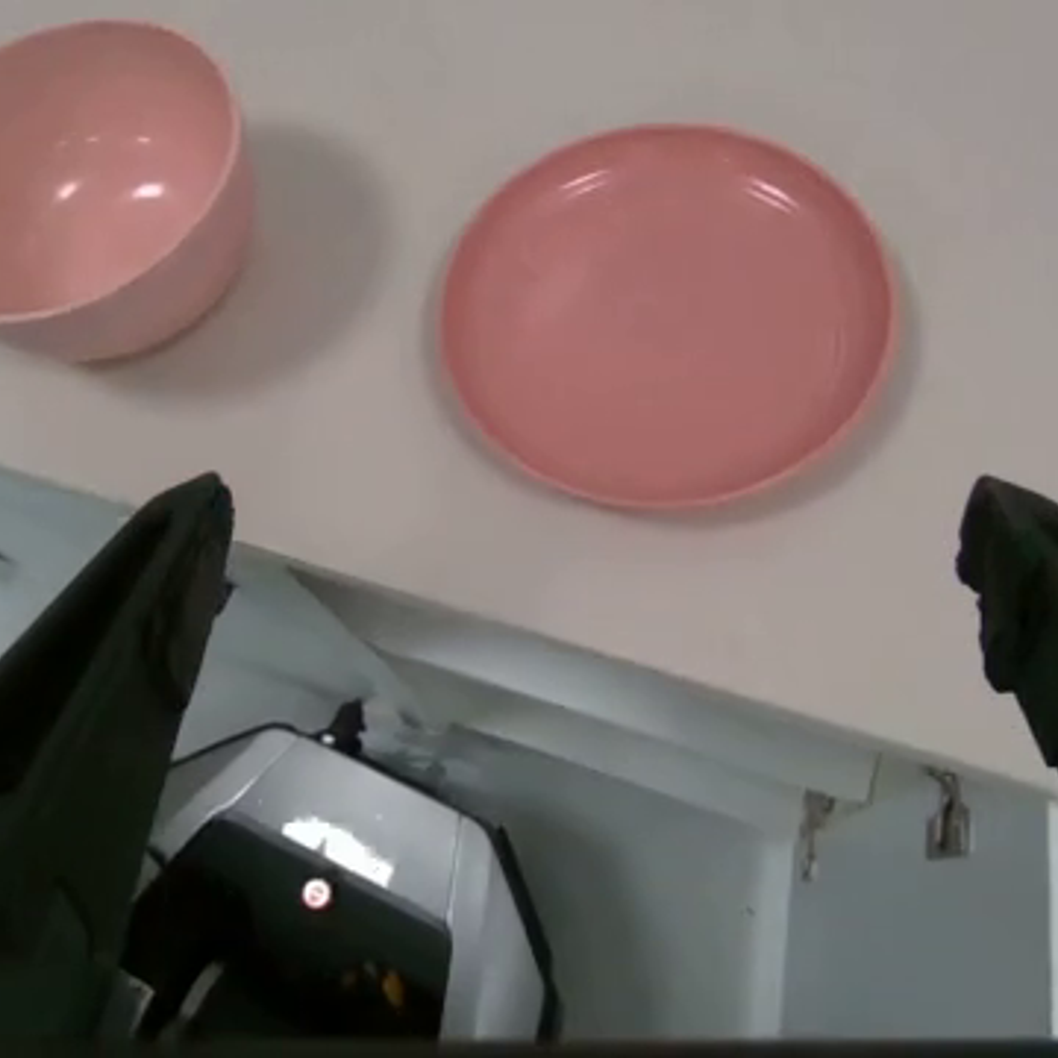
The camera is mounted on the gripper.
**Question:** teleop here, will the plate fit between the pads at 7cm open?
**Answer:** No.

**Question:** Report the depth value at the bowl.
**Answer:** 41.5cm.

